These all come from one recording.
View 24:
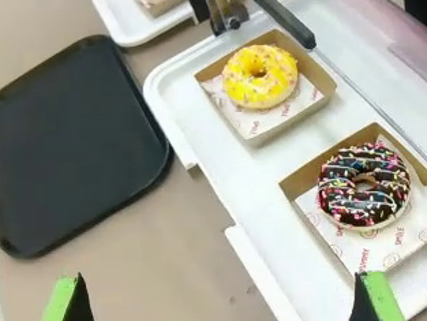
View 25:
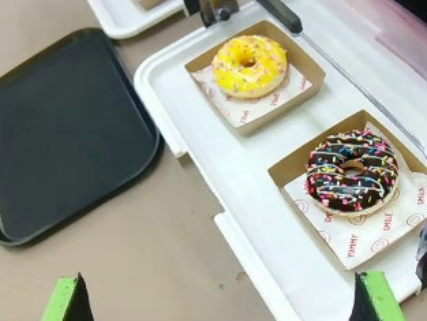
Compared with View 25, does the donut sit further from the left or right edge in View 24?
right

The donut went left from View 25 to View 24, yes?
yes

